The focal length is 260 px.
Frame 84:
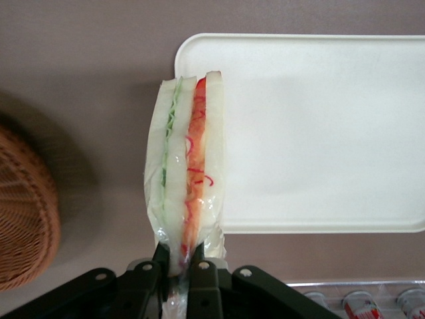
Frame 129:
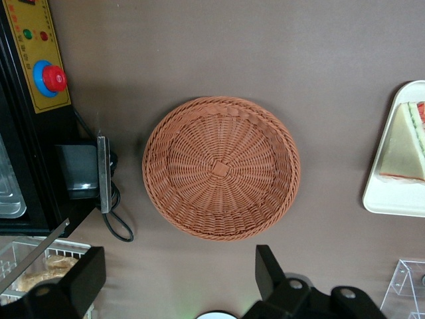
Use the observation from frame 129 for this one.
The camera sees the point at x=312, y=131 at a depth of 49.3 centimeters.
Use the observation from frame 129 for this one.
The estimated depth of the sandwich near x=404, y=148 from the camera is 44.5 centimeters.
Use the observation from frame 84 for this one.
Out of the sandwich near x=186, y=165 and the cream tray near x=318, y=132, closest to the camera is the sandwich.
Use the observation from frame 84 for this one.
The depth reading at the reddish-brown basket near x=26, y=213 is 36.1 centimeters.
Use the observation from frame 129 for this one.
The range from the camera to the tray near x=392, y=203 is 53.4 centimeters.
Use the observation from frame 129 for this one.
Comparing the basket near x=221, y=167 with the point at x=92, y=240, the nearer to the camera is the basket near x=221, y=167.
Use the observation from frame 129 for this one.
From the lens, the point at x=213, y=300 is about 68.1 centimeters away.
